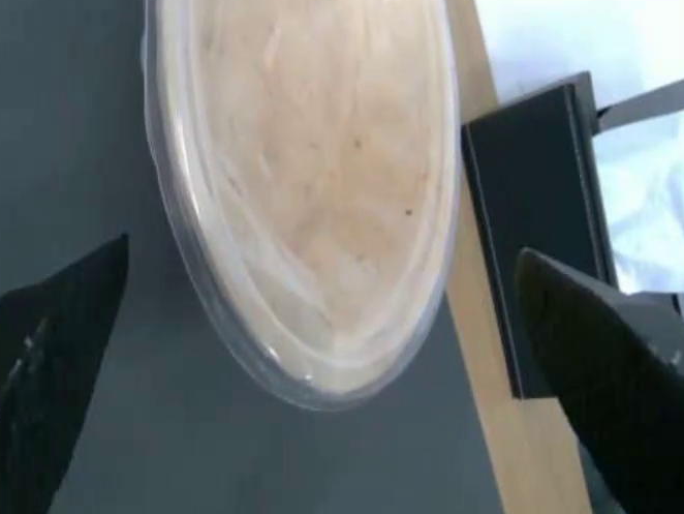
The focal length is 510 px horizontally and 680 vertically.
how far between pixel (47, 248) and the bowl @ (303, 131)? 117mm.
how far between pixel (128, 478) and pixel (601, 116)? 549mm.
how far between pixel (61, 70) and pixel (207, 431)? 111mm.
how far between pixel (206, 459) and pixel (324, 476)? 75mm.
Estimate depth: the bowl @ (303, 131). 229mm.
